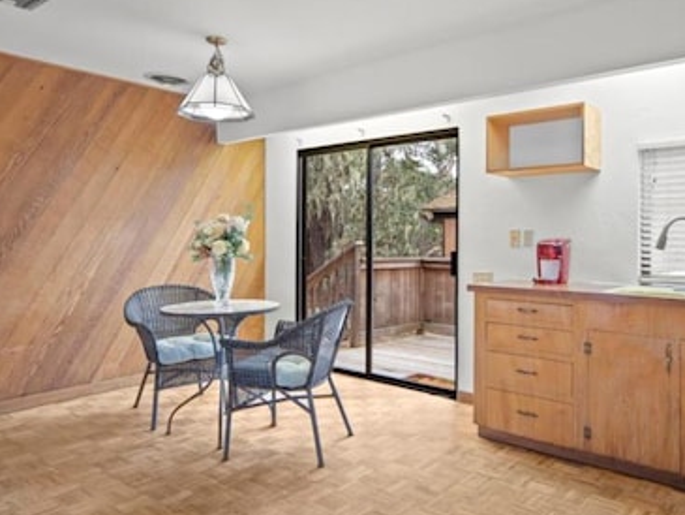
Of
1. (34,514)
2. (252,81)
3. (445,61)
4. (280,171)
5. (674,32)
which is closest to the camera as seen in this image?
(34,514)

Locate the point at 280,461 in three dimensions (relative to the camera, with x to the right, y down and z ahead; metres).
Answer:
(-0.34, 1.09, 3.18)

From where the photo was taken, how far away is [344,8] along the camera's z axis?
316 centimetres

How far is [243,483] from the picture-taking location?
9.45 ft

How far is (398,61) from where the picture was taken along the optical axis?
13.0ft

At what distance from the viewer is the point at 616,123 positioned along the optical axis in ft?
12.2

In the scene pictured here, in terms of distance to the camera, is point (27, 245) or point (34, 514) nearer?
point (34, 514)

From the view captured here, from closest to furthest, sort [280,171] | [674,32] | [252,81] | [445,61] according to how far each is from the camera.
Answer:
[674,32] → [445,61] → [252,81] → [280,171]

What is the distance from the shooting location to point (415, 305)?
6136mm

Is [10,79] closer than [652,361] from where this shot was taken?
No

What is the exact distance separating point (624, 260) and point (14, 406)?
13.5 ft

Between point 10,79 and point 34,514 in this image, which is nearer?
point 34,514

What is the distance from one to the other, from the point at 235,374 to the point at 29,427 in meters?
1.52

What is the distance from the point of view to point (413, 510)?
8.72 ft

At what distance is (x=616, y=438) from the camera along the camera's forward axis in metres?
3.14

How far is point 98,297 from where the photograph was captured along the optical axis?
14.5ft

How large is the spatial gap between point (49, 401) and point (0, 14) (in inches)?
103

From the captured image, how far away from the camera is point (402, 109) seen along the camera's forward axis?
3988 millimetres

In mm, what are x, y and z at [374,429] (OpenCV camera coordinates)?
(188, 1072, 3757)

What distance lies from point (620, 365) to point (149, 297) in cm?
294

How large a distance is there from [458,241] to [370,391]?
53.5 inches

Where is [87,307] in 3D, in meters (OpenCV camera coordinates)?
(-1.95, 0.38, 4.36)

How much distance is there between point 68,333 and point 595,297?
354 centimetres
